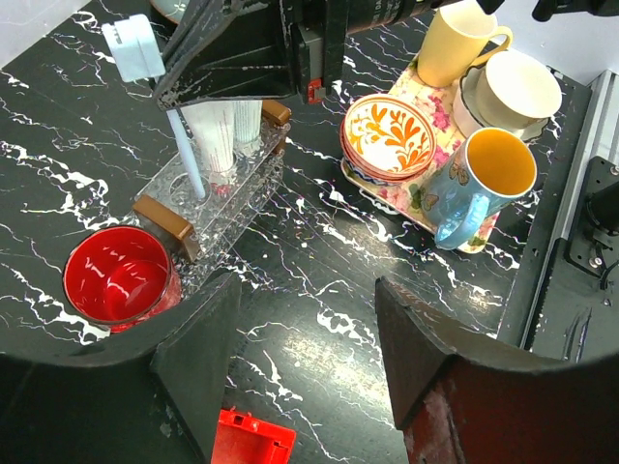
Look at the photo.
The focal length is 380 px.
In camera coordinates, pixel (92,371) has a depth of 5.1 cm.
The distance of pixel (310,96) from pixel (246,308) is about 26.8 cm.
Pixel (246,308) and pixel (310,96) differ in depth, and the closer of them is pixel (310,96).
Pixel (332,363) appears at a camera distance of 41.0 cm.
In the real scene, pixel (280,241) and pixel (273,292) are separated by 6.3 cm, point to point.
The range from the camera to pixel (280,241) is 45.2 cm.
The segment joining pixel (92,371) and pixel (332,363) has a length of 38.3 cm.
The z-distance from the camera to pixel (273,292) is 42.8 cm.
